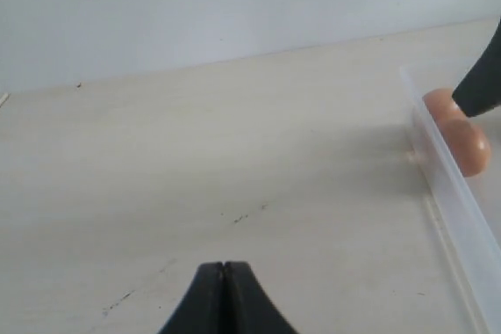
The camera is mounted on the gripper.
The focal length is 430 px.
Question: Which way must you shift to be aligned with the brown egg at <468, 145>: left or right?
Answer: Right, judging by the image.

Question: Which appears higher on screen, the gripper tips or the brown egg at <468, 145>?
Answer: In the image, the brown egg at <468, 145> appears higher than the gripper tips.

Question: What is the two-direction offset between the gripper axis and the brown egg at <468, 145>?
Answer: Shift 20.1 centimetres to the right and 2.7 centimetres down.

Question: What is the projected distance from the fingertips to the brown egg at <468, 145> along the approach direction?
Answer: I'd say 24.0 centimetres.

